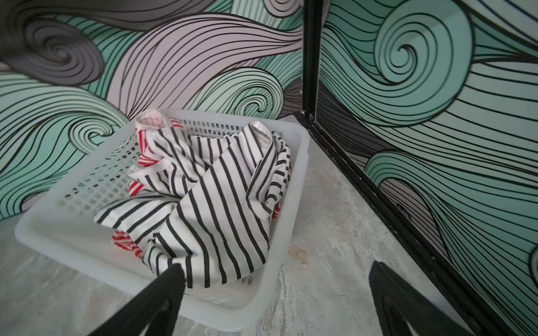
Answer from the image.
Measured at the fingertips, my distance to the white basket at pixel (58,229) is 28 centimeters.
